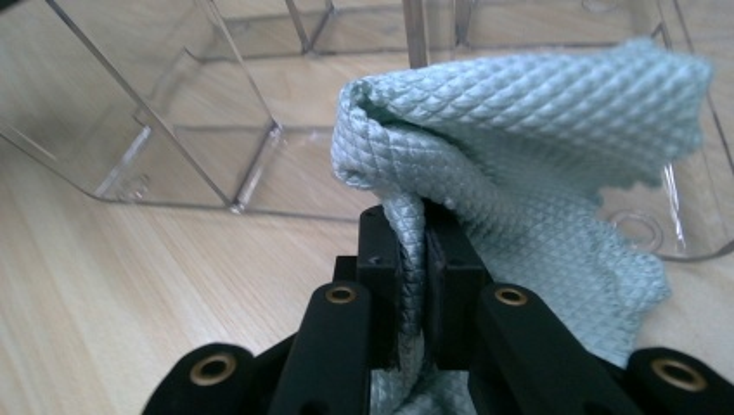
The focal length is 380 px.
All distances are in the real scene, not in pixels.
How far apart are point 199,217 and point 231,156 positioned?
0.034 meters

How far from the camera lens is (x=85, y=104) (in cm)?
23.2

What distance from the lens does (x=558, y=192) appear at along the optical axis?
0.093 metres

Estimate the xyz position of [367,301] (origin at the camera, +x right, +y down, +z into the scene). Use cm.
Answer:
(0.0, 1.7, 6.6)

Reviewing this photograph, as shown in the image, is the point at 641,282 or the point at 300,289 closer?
the point at 641,282

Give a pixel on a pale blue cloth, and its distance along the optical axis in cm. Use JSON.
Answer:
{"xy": [520, 137], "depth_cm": 7.9}

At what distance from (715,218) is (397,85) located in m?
0.115

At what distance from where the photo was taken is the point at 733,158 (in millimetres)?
129

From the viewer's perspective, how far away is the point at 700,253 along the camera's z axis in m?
0.113

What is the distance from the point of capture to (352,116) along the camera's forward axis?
3.16 inches

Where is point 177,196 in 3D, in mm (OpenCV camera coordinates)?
(-86, -5, 171)

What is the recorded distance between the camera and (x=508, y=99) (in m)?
0.075

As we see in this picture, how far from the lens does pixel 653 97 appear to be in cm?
7.3

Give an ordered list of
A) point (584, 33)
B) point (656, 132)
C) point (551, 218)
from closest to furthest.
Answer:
point (656, 132), point (551, 218), point (584, 33)

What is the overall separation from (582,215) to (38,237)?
22.2 cm

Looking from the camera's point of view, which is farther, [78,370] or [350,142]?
[78,370]

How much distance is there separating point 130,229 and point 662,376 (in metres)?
0.185

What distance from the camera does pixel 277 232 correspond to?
0.488 ft
